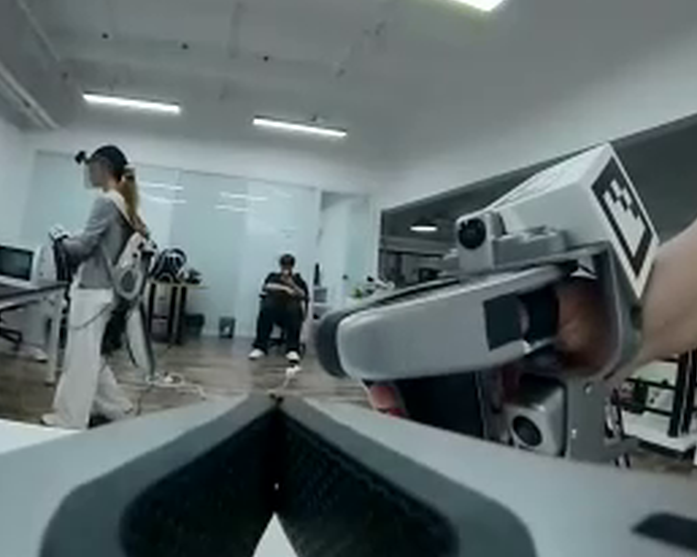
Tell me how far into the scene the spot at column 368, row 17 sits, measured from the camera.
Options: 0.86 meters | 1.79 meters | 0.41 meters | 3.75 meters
3.75 meters
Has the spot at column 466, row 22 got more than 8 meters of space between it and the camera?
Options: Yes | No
No
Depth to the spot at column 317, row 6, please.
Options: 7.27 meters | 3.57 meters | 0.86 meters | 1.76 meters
3.57 meters
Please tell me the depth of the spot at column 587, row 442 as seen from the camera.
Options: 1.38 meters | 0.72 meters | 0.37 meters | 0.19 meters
0.19 meters
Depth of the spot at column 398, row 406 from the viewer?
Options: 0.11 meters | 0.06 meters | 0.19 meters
0.19 meters
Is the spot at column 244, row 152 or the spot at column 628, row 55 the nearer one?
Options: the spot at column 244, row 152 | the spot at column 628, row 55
the spot at column 628, row 55
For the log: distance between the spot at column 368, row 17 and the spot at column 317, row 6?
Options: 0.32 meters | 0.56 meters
0.56 meters
